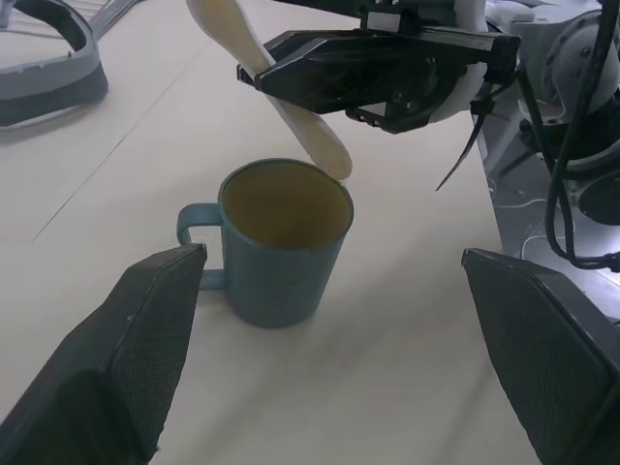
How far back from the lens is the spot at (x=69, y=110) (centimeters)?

Maybe 44.5 cm.

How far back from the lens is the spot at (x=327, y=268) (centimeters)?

Maybe 24.6 cm.

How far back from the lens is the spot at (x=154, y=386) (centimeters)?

Maybe 7.0 cm.

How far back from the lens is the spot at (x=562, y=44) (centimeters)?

Maybe 23.0 cm.

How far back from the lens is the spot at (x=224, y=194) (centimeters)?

Maybe 23.2 cm.

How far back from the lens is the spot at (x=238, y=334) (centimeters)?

Maybe 27.6 cm.

